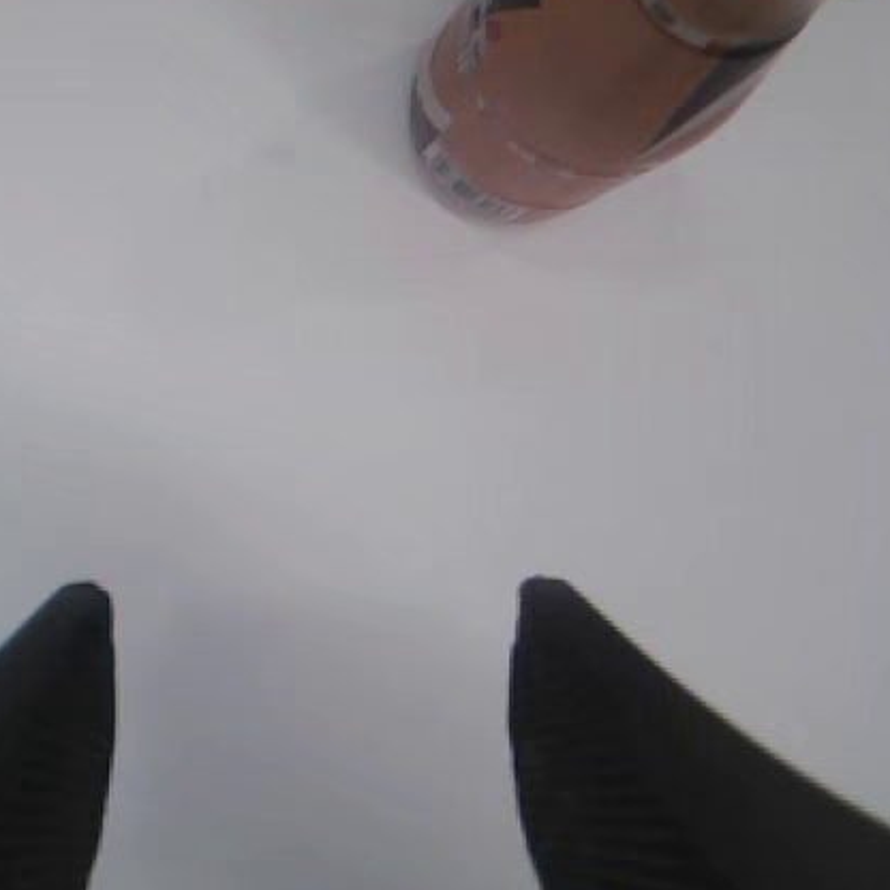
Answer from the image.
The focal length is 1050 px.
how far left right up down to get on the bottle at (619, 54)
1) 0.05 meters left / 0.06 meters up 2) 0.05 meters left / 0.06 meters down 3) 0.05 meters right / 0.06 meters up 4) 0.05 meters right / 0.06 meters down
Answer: 3
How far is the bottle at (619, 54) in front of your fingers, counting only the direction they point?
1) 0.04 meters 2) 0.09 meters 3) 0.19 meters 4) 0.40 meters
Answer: 2
